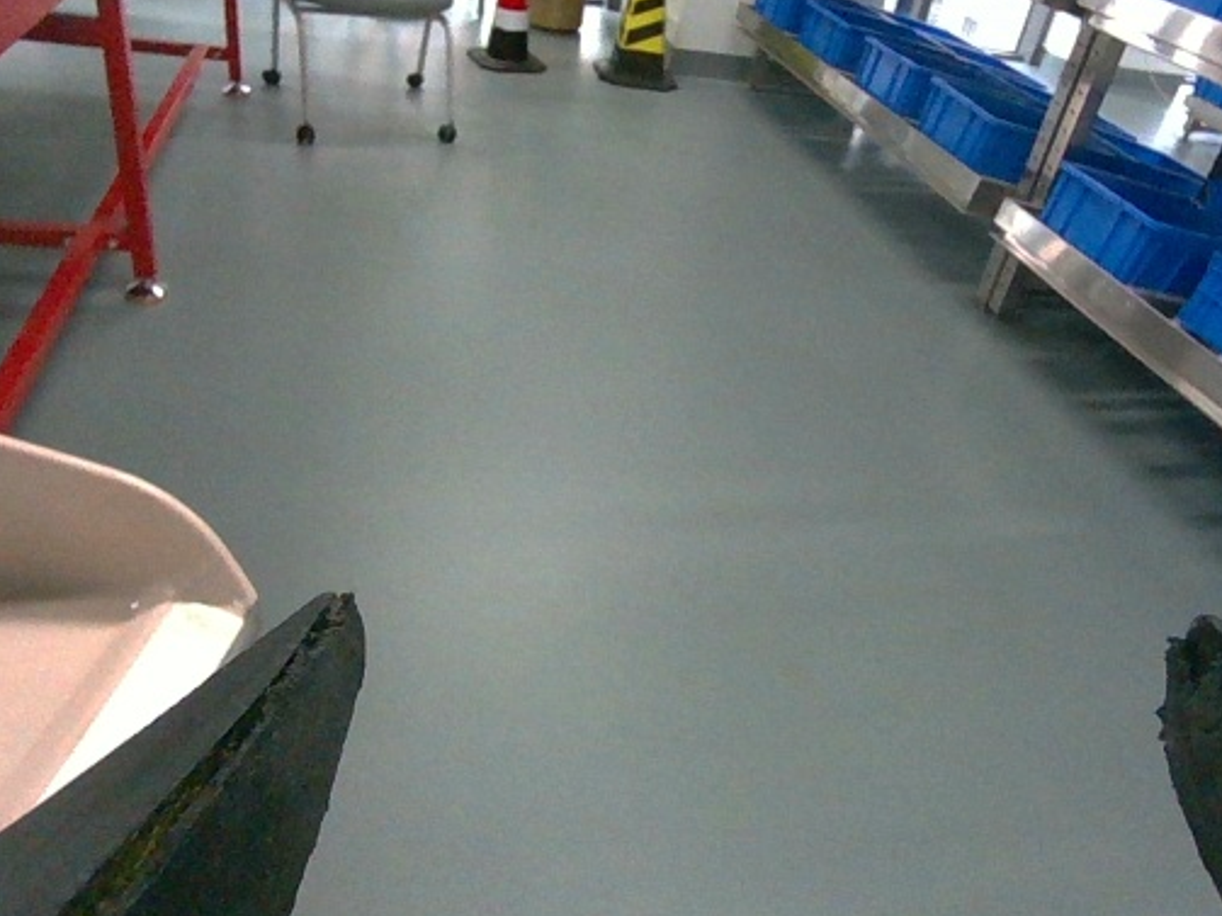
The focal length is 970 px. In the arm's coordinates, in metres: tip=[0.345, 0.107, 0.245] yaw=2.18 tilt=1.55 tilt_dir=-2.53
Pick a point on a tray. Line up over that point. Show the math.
Tray: at (25, 623)
Where the gripper would land: below the picture
Error right in the picture ≈ -0.152 m
Error up in the picture ≈ 0.093 m
Picture right, in the arm's axes = (cos(yaw), sin(yaw)) = (cos(2.18), sin(2.18)) = (-0.572, 0.820)
Picture up, in the arm's axes = (-sin(yaw), cos(yaw)) = (-0.820, -0.572)
Move = error right · picture right + error up · picture up = -0.152 · (-0.572, 0.820) + 0.093 · (-0.820, -0.572) = (0.011, -0.178) m
Goal = tip + move = (0.345, 0.107) + (0.011, -0.178) = (0.356, -0.071) m
Length of the move = √(0.011² + (-0.178)²) = 0.178 m
Lined up to begin with (within 0.02 m)? 0.178 ≥ 0.02, so no
